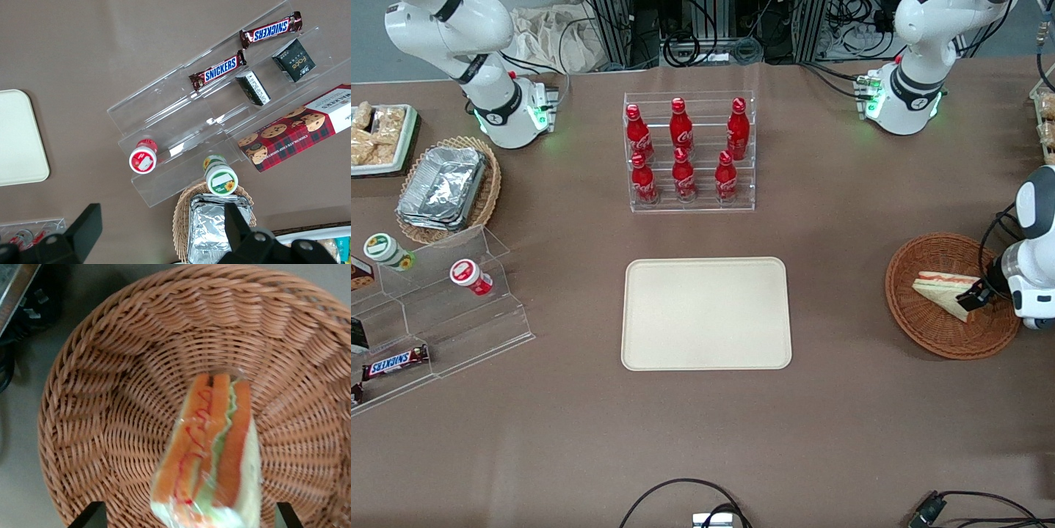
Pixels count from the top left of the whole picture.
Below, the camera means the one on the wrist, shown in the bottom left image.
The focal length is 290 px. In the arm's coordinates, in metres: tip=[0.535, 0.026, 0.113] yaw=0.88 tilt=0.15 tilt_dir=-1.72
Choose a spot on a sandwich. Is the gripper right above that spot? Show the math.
Sandwich: pixel (208, 464)
Going straight down, the gripper lands at: (193, 506)
Offset right in the image: about 0.009 m
Offset up in the image: about 0.027 m
Image right, in the arm's axes = (cos(yaw), sin(yaw)) = (cos(0.88), sin(0.88)) = (0.637, 0.771)
Image up, in the arm's axes = (-sin(yaw), cos(yaw)) = (-0.771, 0.637)
Move = offset right * image right + offset up * image up = 0.009 * (0.637, 0.771) + 0.027 * (-0.771, 0.637) = (-0.015, 0.024) m
New position = tip + move = (0.535, 0.026) + (-0.015, 0.024) = (0.520, 0.050) m
Distance to move = sqrt((-0.015)^2 + 0.024^2) = 0.028 m
Lined up (within 0.02 m)? 0.028 >= 0.02, so no
